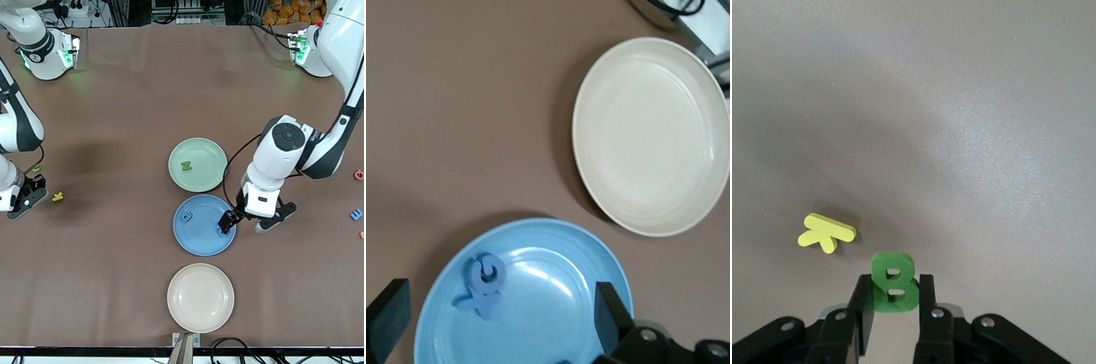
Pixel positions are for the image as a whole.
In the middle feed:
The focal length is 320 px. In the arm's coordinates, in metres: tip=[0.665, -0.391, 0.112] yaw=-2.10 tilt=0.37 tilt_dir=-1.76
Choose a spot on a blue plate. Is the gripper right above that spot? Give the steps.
Blue plate: pixel (528, 329)
Spot straight below the gripper: (469, 257)
Gap right in the picture ≈ 0.055 m
Gap up in the picture ≈ -0.073 m
Picture right, in the arm's axes = (cos(yaw), sin(yaw)) = (cos(-2.10), sin(-2.10)) = (-0.505, -0.863)
Picture up, in the arm's axes = (-sin(yaw), cos(yaw)) = (0.863, -0.505)
Move = gap right × picture right + gap up × picture up = 0.055 × (-0.505, -0.863) + (-0.073) × (0.863, -0.505) = (-0.091, -0.011) m
New position = tip + move = (0.665, -0.391) + (-0.091, -0.011) = (0.574, -0.402) m
Distance to move = √((-0.091)² + (-0.011)²) = 0.092 m
Lined up (within 0.02 m)? 0.092 ≥ 0.02, so no
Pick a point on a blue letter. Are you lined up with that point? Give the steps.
Blue letter: pixel (482, 284)
Spot straight below the gripper: (469, 257)
Gap right in the picture ≈ 0.011 m
Gap up in the picture ≈ -0.023 m
Picture right, in the arm's axes = (cos(yaw), sin(yaw)) = (cos(-2.10), sin(-2.10)) = (-0.505, -0.863)
Picture up, in the arm's axes = (-sin(yaw), cos(yaw)) = (0.863, -0.505)
Move = gap right × picture right + gap up × picture up = 0.011 × (-0.505, -0.863) + (-0.023) × (0.863, -0.505) = (-0.025, 0.002) m
New position = tip + move = (0.665, -0.391) + (-0.025, 0.002) = (0.640, -0.389) m
Distance to move = √((-0.025)² + 0.002²) = 0.025 m
Lined up (within 0.02 m)? 0.025 ≥ 0.02, so no
